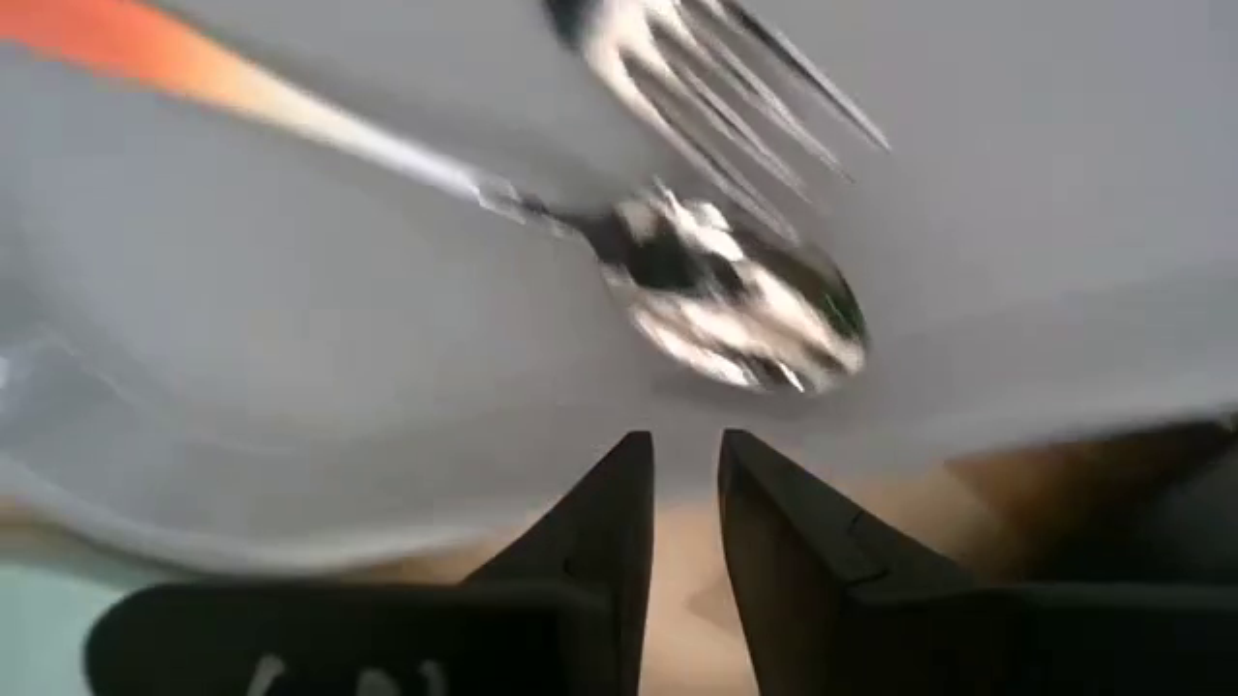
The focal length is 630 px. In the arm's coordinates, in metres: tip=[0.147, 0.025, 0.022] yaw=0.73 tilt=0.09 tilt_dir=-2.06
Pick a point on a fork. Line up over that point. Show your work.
Fork: at (707, 68)
Going straight down, the gripper lands at: (686, 376)
Offset right in the picture ≈ 0.002 m
Offset up in the picture ≈ 0.064 m
Picture right, in the arm's axes = (cos(yaw), sin(yaw)) = (cos(0.73), sin(0.73)) = (0.745, 0.667)
Picture up, in the arm's axes = (-sin(yaw), cos(yaw)) = (-0.667, 0.745)
Move = offset right · picture right + offset up · picture up = 0.002 · (0.745, 0.667) + 0.064 · (-0.667, 0.745) = (-0.041, 0.049) m
Target = tip + move = (0.147, 0.025) + (-0.041, 0.049) = (0.106, 0.074) m
Length of the move = √((-0.041)² + 0.049²) = 0.064 m
Lined up already (within 0.02 m)? 0.064 ≥ 0.02, so no
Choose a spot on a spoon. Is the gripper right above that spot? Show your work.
Spoon: at (745, 312)
Going straight down, the gripper lands at: (686, 376)
Offset right in the picture ≈ 0.012 m
Offset up in the picture ≈ 0.018 m
Picture right, in the arm's axes = (cos(yaw), sin(yaw)) = (cos(0.73), sin(0.73)) = (0.745, 0.667)
Picture up, in the arm's axes = (-sin(yaw), cos(yaw)) = (-0.667, 0.745)
Move = offset right · picture right + offset up · picture up = 0.012 · (0.745, 0.667) + 0.018 · (-0.667, 0.745) = (-0.003, 0.021) m
Target = tip + move = (0.147, 0.025) + (-0.003, 0.021) = (0.144, 0.046) m
Length of the move = √((-0.003)² + 0.021²) = 0.021 m
Lined up (within 0.02 m)? 0.021 ≥ 0.02, so no
